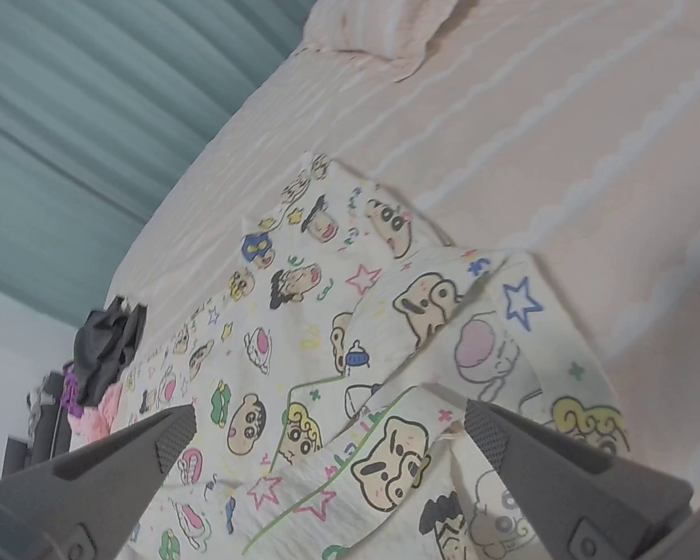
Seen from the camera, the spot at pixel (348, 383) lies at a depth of 18.5 centimeters.
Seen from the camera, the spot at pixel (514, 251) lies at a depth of 14.2 centimeters.
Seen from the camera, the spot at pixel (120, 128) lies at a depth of 110.8 centimeters.
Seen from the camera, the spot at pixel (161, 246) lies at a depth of 77.5 centimeters.
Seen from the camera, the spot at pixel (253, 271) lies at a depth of 31.2 centimeters.
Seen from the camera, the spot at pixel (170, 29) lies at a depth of 88.4 centimeters.
